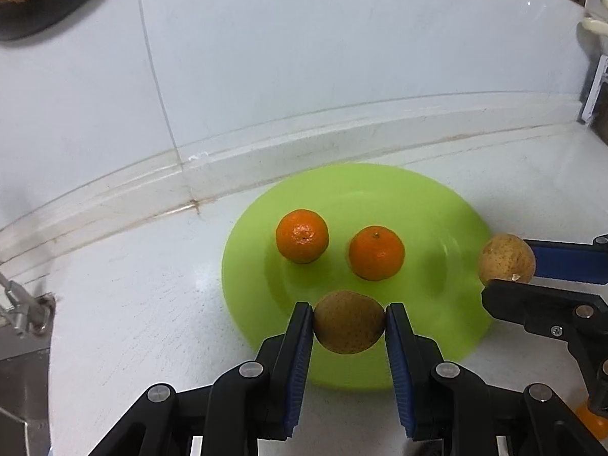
[INFO] the brown fruit seen at [347, 319] est. width (cm): 2.6
[INFO] the brown fruit seen at [347, 319] camera range (cm): 10.7
